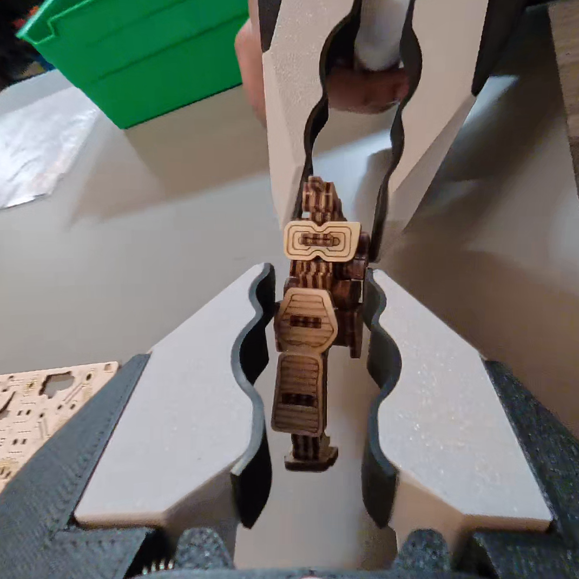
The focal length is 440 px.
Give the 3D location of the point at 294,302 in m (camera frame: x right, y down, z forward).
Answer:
(0.002, 0.004, 0.125)

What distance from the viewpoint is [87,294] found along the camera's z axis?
1.031ft

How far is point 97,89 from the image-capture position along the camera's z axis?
16.37 inches

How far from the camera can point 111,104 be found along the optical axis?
1.406 feet

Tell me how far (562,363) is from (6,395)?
308 millimetres

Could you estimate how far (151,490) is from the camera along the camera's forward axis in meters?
0.067

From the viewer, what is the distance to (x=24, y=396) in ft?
0.899

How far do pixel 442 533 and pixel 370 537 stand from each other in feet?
0.339

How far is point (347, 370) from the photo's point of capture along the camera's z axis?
19.3 cm

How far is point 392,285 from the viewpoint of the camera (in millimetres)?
116

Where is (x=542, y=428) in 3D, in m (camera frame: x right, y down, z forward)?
(0.045, 0.025, 0.073)

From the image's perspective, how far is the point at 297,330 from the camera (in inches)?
4.83

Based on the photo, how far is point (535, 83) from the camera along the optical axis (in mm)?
251

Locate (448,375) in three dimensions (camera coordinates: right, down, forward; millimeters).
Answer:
(33, 18, 86)
